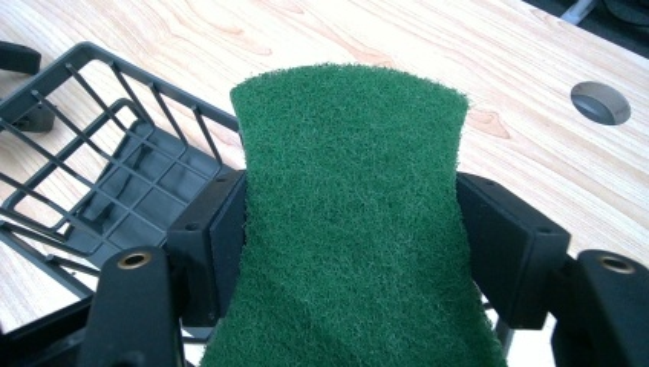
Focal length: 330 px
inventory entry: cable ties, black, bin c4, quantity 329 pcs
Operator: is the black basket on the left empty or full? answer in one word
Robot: empty
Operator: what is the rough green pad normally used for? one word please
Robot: scrubbing
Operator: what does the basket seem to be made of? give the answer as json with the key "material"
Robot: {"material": "plastic"}
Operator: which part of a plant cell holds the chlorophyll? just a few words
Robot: the chloroplasts
Operator: What distance is there between the green scouring sponge located at 348,222 and pixel 120,175? I need it in cm.
Robot: approximately 18.5 cm
Operator: Give me the depth of pixel 605,52. I need it in cm.
Robot: approximately 32.0 cm
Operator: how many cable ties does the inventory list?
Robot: 329 pcs
Operator: Which is the more distant of the green scouring sponge located at 348,222 and pixel 25,205?
Robot: pixel 25,205
